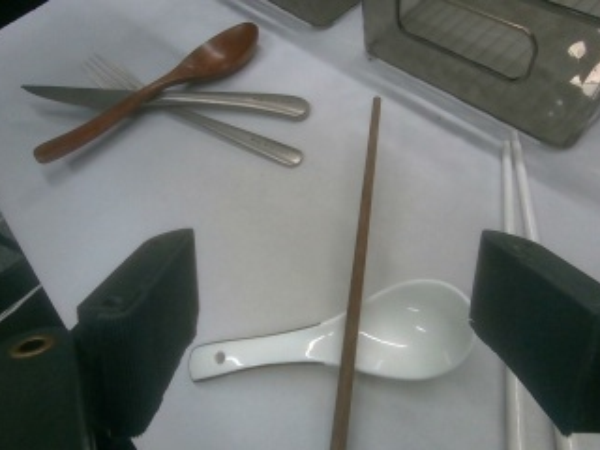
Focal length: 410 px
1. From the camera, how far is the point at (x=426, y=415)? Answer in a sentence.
The point at (x=426, y=415) sits 0.175 m from the camera.
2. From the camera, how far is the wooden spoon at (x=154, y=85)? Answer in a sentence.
The wooden spoon at (x=154, y=85) sits 0.293 m from the camera.
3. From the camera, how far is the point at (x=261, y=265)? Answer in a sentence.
The point at (x=261, y=265) sits 0.225 m from the camera.
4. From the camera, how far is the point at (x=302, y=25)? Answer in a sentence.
The point at (x=302, y=25) sits 0.319 m from the camera.
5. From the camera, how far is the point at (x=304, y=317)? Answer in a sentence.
The point at (x=304, y=317) sits 0.206 m from the camera.
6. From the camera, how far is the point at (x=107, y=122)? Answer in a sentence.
The point at (x=107, y=122) sits 0.285 m from the camera.
